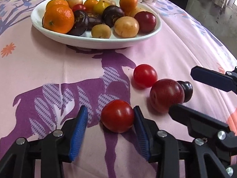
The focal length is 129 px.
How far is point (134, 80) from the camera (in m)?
0.161
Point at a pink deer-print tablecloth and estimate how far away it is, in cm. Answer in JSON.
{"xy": [7, 76], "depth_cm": 13.4}
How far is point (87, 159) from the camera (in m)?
0.097
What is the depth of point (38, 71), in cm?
14.7
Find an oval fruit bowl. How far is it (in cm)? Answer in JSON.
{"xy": [74, 40], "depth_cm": 14.4}
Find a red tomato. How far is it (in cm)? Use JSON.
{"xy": [117, 116], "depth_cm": 10.4}
